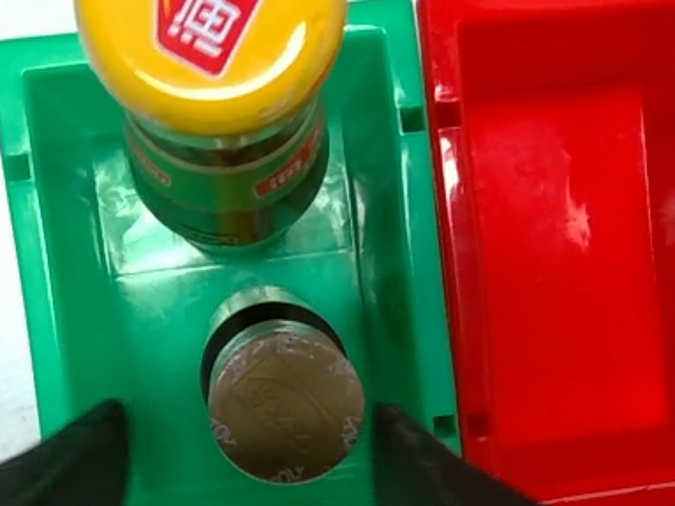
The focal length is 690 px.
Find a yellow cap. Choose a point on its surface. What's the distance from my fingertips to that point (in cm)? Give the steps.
Where the fingertips would meet: pixel (249, 416), depth ≈ 14.9 cm
Yellow cap: pixel (210, 9), depth ≈ 8.0 cm
Ahead = object depth - fingertip depth = 8.0 - 14.9 = -6.9 cm
Right of the fingertips ≈ -0.2 cm
Down from the fingertips ≈ -5.5 cm
Straight-line distance = sqrt(ahead^2 + right^2 + down^2) = sqrt((-6.9)^2 + (-0.2)^2 + (-5.5)^2) = 8.8 cm
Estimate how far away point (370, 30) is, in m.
0.194
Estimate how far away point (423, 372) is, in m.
0.202
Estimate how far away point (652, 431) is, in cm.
28.0
